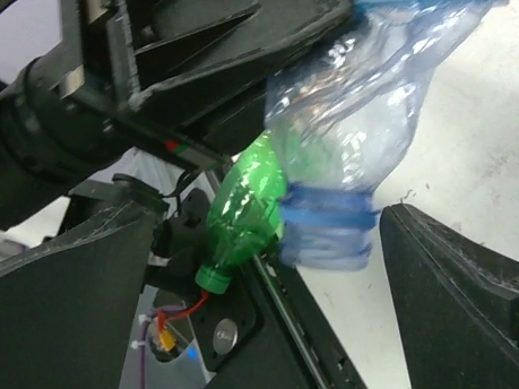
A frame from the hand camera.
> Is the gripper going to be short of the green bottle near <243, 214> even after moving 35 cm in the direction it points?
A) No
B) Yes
A)
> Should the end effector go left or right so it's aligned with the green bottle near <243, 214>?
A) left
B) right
A)
